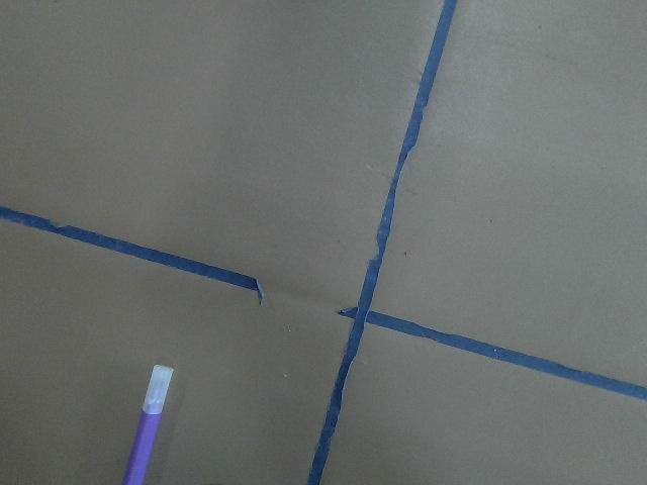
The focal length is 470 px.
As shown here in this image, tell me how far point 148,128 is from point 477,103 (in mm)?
275

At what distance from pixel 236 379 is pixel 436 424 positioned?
16.5 cm

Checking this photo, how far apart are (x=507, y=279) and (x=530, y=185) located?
0.079 meters

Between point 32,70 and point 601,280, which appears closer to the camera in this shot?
point 601,280

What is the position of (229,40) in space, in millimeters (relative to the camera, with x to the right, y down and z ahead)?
(-80, -169, 393)

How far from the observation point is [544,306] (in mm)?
375

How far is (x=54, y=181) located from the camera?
39.4 centimetres

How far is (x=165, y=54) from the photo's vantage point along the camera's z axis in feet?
1.296

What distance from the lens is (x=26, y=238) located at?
1.288ft

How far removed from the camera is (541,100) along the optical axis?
38.2cm

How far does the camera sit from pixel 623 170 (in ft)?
1.237

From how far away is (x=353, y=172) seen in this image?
38.5 centimetres

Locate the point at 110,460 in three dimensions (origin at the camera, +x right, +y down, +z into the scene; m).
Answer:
(-0.175, 0.180, 0.382)

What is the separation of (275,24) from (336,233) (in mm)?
183

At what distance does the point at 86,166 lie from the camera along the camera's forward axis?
0.394m

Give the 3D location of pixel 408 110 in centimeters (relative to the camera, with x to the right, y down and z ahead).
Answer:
(6.9, -10.8, 38.6)

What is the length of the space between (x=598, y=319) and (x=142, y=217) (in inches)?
14.99

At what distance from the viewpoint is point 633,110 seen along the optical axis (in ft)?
1.242

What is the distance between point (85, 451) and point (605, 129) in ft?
1.638
